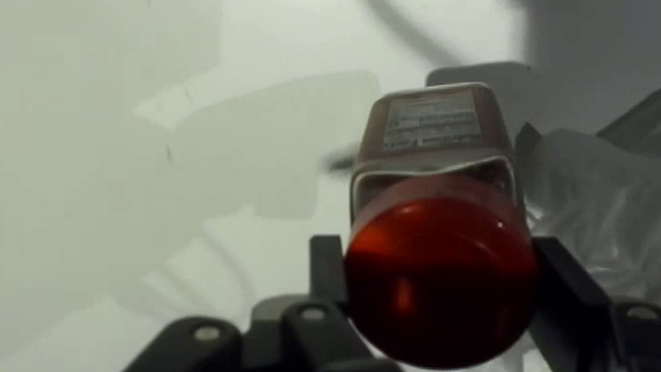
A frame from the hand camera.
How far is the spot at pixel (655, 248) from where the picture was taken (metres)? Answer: Roughly 0.276 m
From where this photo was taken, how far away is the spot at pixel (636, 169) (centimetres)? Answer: Roughly 26.9 cm
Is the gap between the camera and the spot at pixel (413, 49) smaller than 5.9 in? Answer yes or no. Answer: No
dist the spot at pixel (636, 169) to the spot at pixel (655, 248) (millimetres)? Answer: Roughly 33 mm
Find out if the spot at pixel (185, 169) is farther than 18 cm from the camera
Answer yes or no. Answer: Yes
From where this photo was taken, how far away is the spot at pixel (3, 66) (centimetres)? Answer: Roughly 36.5 cm
